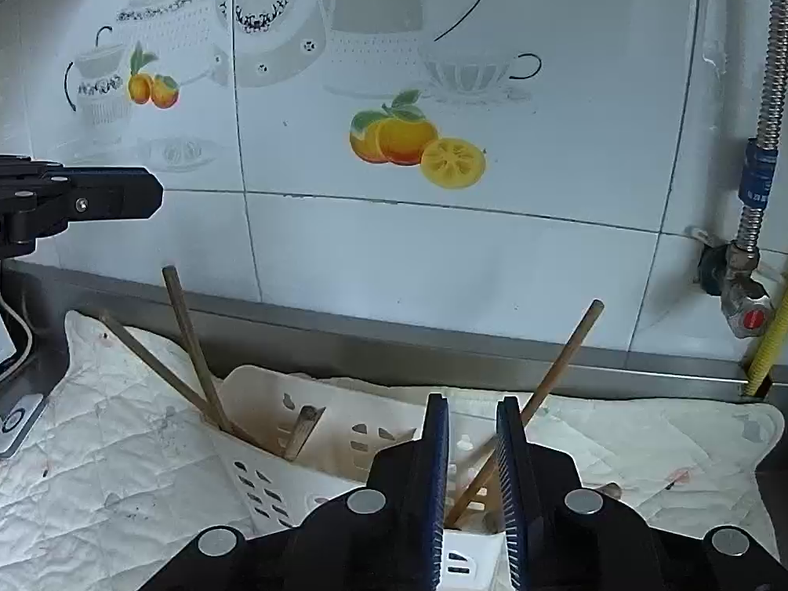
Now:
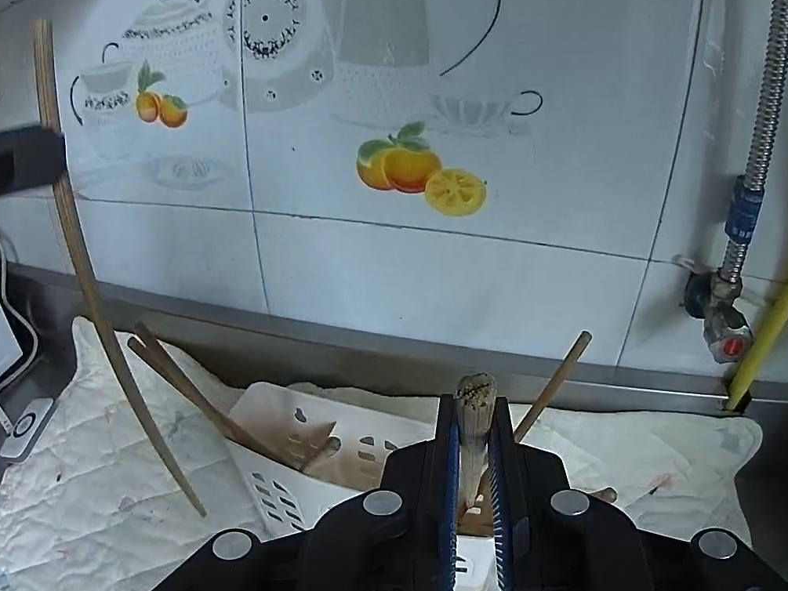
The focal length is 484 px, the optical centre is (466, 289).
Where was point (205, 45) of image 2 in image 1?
[197, 23]
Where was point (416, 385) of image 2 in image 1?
[415, 374]
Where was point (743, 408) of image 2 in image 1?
[764, 393]
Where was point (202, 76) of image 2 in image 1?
[194, 54]
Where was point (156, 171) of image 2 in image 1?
[148, 154]
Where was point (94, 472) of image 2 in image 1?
[80, 468]
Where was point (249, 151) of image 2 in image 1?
[241, 129]
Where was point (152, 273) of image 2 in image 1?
[144, 263]
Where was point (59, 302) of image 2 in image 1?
[55, 298]
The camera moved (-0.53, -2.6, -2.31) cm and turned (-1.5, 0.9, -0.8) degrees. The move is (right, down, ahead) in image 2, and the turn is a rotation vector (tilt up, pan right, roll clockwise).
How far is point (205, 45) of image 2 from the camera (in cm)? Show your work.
In image 1: (197, 23)
Lens distortion: too large to triangulate
Depth: about 31.0 cm
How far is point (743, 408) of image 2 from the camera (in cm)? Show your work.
In image 1: (764, 393)
Lens distortion: too large to triangulate
Depth: about 38.8 cm
